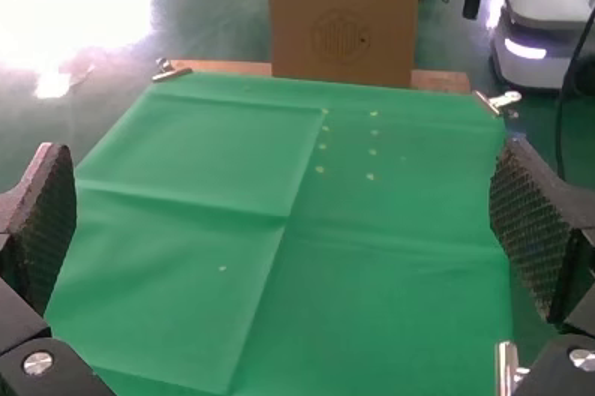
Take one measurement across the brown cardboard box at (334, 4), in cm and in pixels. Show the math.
Physical span ≈ 33.0 cm
Opposite edges: (270, 1), (415, 8)
Span in pixels = √((415 - 270)² + (8 - 1)²) = 145 px
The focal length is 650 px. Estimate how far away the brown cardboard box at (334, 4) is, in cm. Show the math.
Depth = focal length · physical span / span in pixels = 650 · 33.0 / 145 = 147.9 cm
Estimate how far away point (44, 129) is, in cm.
220.5
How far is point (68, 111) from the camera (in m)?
2.293
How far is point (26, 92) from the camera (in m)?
2.399
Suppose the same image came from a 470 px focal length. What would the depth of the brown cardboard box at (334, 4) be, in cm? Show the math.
Depth = focal length · physical span / span in pixels = 470 · 33.0 / 145 = 107.0 cm
